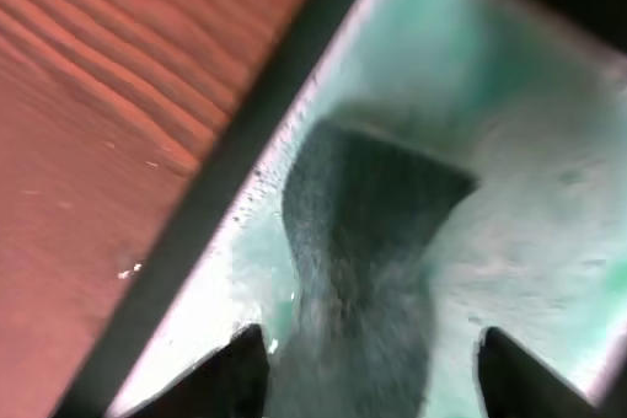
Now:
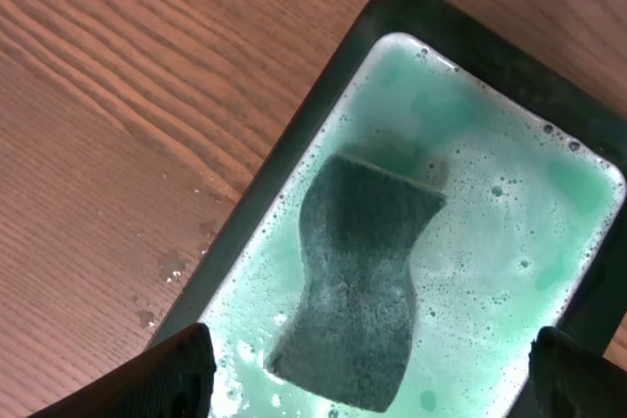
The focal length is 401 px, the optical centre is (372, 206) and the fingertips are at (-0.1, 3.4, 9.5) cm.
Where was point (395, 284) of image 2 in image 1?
[406, 296]
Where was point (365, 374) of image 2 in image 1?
out of view
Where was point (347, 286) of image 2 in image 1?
[341, 304]
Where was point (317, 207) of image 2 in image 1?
[301, 193]
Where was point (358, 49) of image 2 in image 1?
out of view
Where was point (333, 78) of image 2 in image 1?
[323, 9]
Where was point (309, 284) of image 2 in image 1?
[299, 297]
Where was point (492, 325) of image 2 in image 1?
[549, 336]
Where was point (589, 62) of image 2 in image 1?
out of view
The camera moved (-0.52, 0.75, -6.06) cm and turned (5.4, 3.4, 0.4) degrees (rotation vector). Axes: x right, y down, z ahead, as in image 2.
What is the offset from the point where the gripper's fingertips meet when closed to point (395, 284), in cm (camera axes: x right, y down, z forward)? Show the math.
In image 1: (406, 296)
Lens distortion: small
Corrected for the turn = (406, 296) rotated by (-5.4, -3.4, -0.4) degrees = (383, 336)
Shift in y = 336 - 284 = 52 px
Pixels from centre = 336 - 206 = 130 px
Depth = (focal length * move down - pixels from centre * move ahead) / shift = (401 * 0.75 - 130 * (-6.06)) / 52 = (300.75 - (-787.8)) / 52 = 1088.55 / 52 = 20.9 cm
Right of the camera = (x - centre x) * depth / focal length = (395 - 372) * 20.9 / 401 = 1.2 cm
Down from the camera = (y - centre y) * depth / focal length = (284 - 206) * 20.9 / 401 = 4.1 cm
Offset = (right, down, depth) - fingertips = (1.2, 4.1, 20.9) - (-0.1, 3.4, 9.5) = (1.3, 0.7, 11.4) cm
Between the fingers? no
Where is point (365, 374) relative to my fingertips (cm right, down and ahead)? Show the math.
In image 1: out of view, so can't triangulate
Depth by eye ~ 19.4 cm
Right of the camera = (x - centre x) * depth / focal length = (365 - 372) * 19.4 / 401 = -0.3 cm
Down from the camera = (y - centre y) * depth / focal length = (374 - 206) * 19.4 / 401 = 8.1 cm
Offset = (right, down, depth) - fingertips = (-0.3, 8.1, 19.4) - (-0.1, 3.4, 9.5) = (-0.2, 4.7, 9.9) cm
Between the fingers? no
